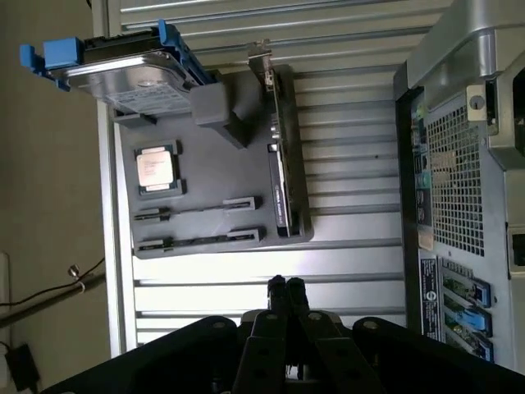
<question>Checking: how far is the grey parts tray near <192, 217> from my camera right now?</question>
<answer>379 millimetres.</answer>
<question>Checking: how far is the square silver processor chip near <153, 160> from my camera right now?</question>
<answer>372 millimetres.</answer>
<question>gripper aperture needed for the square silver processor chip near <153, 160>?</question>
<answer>42 millimetres.</answer>
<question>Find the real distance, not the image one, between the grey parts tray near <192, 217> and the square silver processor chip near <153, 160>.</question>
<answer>79 millimetres.</answer>
